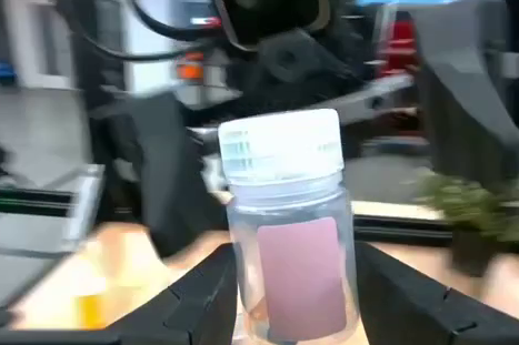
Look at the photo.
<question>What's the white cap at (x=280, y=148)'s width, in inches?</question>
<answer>Approximately 0.7 inches</answer>
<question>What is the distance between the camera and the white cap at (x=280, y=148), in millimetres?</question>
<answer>Approximately 87 millimetres</answer>
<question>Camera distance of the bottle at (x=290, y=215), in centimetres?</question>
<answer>Approximately 9.0 centimetres</answer>
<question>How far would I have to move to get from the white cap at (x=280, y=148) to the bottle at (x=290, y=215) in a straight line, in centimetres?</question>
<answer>Approximately 1.7 centimetres</answer>
